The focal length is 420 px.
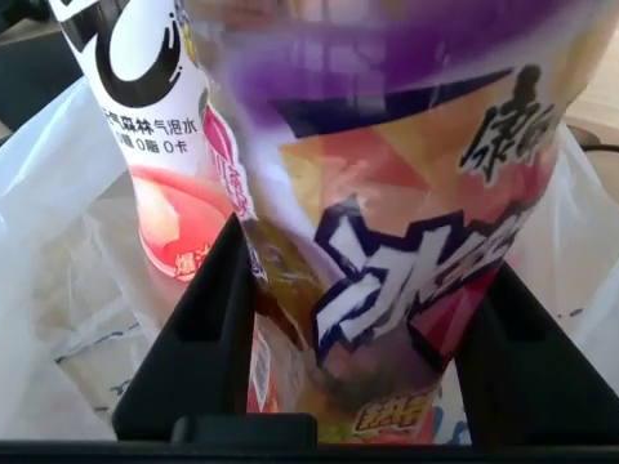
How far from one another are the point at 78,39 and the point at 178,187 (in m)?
0.051

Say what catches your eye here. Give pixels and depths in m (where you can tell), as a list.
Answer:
- pink bottle [151, 116]: 0.125 m
- tea bottle [422, 192]
- bag [9, 258]: 0.174 m

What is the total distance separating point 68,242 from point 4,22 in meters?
0.502

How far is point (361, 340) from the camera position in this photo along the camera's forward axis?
76mm

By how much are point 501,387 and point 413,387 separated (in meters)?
0.019

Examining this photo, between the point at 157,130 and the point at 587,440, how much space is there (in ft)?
0.418

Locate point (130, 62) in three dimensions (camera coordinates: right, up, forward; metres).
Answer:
(-0.048, 0.046, 0.113)

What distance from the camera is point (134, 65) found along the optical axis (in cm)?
11.3

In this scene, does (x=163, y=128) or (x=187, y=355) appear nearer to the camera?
(x=187, y=355)

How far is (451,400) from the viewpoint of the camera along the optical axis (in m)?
0.166

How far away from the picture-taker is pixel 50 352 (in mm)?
180

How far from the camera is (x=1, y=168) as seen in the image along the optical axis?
0.170m

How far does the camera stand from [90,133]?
0.187 metres

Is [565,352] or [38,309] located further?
[38,309]

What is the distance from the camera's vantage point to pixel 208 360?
0.254ft

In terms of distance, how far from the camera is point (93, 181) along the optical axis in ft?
0.648

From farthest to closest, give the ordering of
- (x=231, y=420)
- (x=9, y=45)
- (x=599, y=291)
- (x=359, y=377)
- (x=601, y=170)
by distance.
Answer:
(x=9, y=45)
(x=601, y=170)
(x=599, y=291)
(x=359, y=377)
(x=231, y=420)

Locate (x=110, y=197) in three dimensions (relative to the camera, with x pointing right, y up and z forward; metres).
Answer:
(-0.099, 0.017, 0.209)
